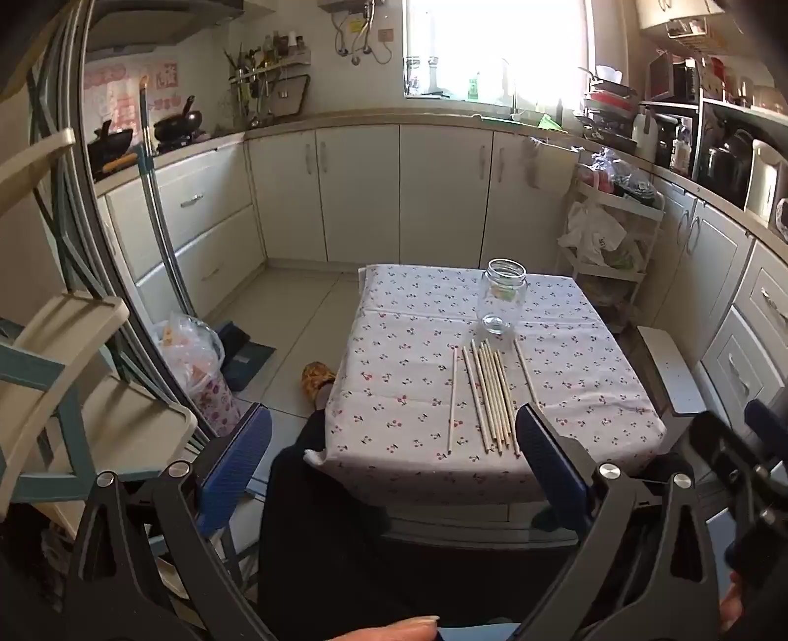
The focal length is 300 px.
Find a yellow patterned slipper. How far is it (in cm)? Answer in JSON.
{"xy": [315, 374], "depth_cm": 91.8}
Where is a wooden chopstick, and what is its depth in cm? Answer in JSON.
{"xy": [480, 414], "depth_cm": 38.7}
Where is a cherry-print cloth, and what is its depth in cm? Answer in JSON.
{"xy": [387, 412], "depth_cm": 39.6}
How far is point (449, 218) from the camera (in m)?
1.24
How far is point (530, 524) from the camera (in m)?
0.59
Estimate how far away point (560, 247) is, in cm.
107.3
